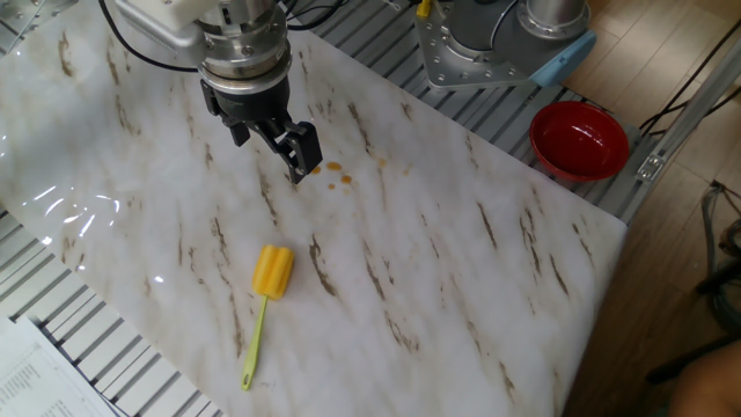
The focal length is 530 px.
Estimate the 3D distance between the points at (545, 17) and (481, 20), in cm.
14.2
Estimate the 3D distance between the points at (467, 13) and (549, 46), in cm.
17.1
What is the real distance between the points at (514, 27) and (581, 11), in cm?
11.7
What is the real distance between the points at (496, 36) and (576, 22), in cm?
14.3
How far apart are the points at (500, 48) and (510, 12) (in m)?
0.06
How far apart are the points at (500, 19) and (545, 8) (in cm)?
11.4
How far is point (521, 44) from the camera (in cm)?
87.6
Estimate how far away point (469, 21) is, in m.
0.95
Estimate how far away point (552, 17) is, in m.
0.80
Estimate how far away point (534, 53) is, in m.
0.87
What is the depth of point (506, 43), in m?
0.91
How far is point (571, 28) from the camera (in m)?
0.82
